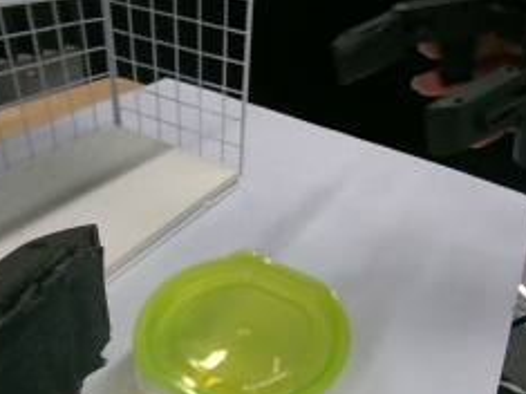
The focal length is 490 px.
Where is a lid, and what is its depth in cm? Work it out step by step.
Pixel: (242, 327)
Opposite edges: (155, 293), (331, 381)
Size in pixels = √((331 − 155)² + (381 − 293)²) = 197 px
Physical size ≈ 10.0 cm
Depth = focal length × physical size / size in pixels = 490 × 10.0 / 197 = 24.9 cm
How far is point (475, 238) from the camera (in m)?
0.45
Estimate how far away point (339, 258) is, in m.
0.40
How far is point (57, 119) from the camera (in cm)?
51.9
